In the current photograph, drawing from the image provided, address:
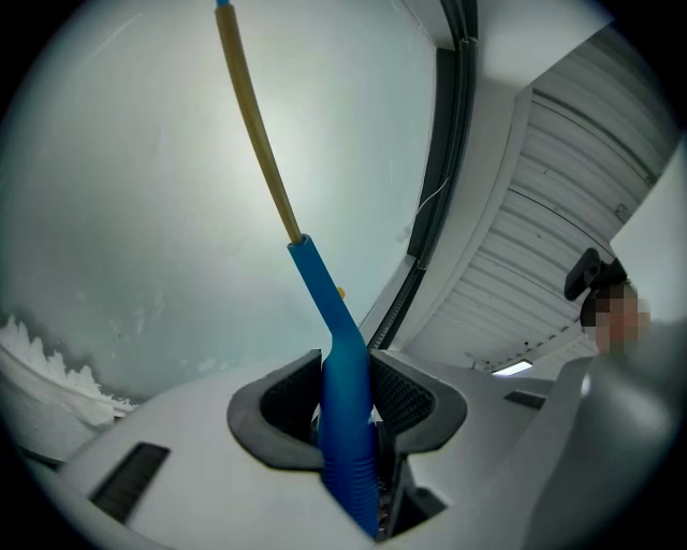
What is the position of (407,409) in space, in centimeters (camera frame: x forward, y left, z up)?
(6.0, -2.8, -6.3)

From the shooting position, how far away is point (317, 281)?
9.1cm

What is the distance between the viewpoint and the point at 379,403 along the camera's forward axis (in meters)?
0.080

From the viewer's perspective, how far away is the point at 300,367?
7.4cm

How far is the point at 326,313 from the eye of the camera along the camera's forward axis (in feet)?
0.310

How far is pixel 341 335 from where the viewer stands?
0.095m

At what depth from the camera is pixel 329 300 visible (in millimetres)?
94

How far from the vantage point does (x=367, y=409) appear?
0.251 ft

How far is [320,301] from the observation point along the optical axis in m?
0.094

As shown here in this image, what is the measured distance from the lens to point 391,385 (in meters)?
0.071
